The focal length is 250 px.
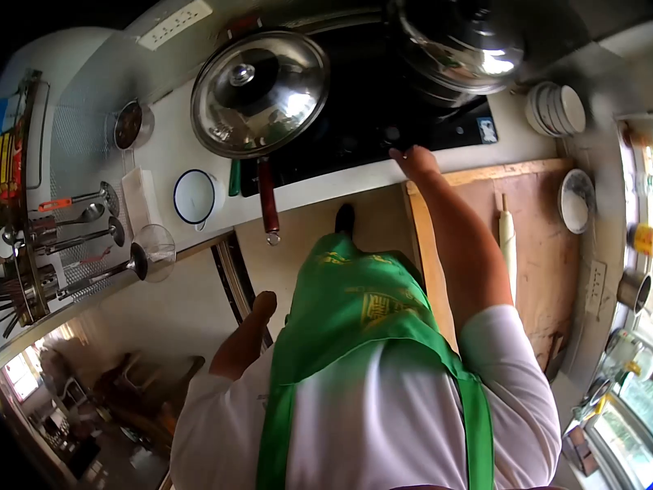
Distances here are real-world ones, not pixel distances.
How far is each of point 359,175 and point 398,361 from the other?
20.39 inches

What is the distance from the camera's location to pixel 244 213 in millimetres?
734

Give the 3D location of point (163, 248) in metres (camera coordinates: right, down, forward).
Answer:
(-0.542, 0.012, 0.705)

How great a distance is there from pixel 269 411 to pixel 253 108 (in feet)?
1.839

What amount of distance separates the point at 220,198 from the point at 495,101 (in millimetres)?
873

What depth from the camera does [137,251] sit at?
565 mm

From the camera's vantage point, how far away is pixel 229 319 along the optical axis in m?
1.662

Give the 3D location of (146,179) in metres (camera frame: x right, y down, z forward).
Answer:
(-0.626, -0.221, 0.685)

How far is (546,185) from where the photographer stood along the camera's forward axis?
20.27 inches

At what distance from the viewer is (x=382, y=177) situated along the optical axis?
0.638 m

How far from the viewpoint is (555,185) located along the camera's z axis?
50.6 centimetres

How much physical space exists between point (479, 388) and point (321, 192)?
595mm

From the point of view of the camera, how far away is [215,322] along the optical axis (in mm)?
1695

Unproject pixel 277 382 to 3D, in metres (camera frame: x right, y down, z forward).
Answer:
(-0.052, 0.139, 0.226)

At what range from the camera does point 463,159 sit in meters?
0.590

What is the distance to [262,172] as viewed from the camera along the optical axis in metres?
0.510
